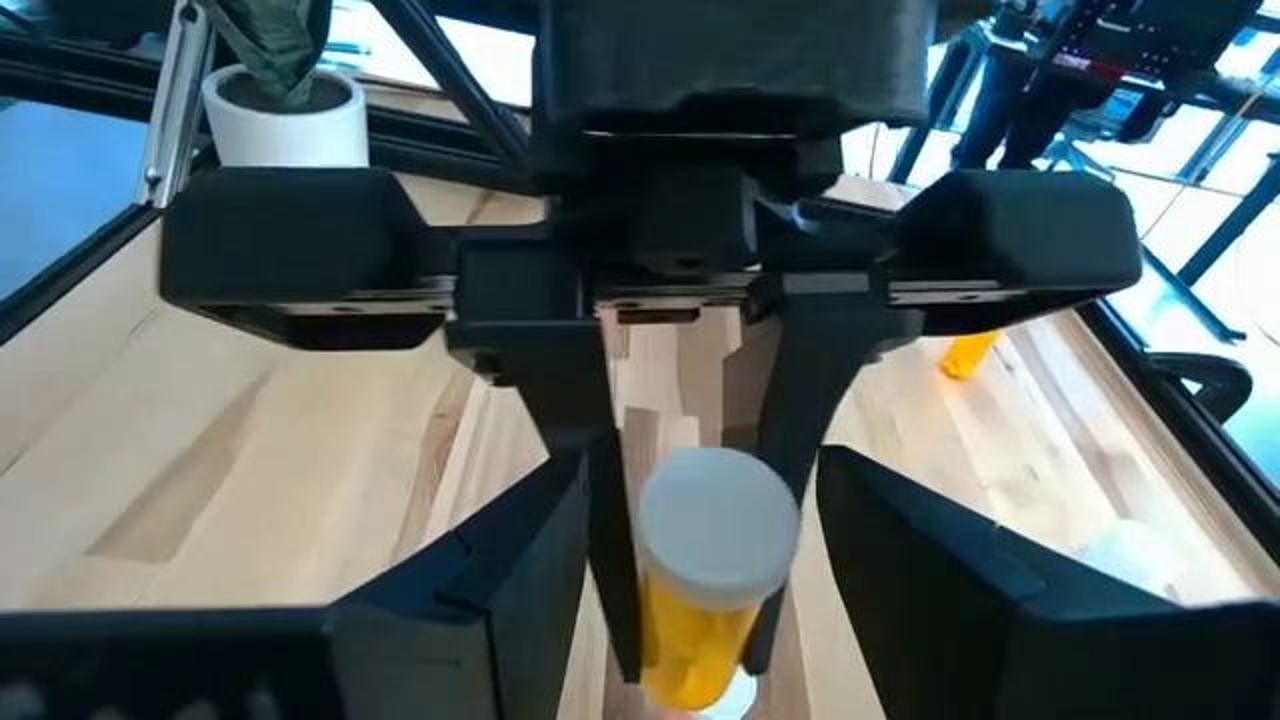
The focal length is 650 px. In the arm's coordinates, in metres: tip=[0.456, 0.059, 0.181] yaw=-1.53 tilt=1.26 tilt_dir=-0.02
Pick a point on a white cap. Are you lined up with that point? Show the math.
White cap: at (713, 517)
Spot straight below the gripper: (709, 488)
Gap right in the image ≈ 0.001 m
Gap up in the image ≈ -0.005 m
Image right, in the arm's axes = (cos(yaw), sin(yaw)) = (cos(-1.53), sin(-1.53)) = (0.041, -0.999)
Image up, in the arm's axes = (-sin(yaw), cos(yaw)) = (0.999, 0.041)
Move = gap right · image right + gap up · image up = 0.001 · (0.041, -0.999) + (-0.005) · (0.999, 0.041) = (-0.005, -0.001) m
New position = tip + move = (0.456, 0.059) + (-0.005, -0.001) = (0.451, 0.058) m
Distance to move = √((-0.005)² + (-0.001)²) = 0.005 m
Lined up (within 0.02 m)? 0.005 < 0.02, so yes
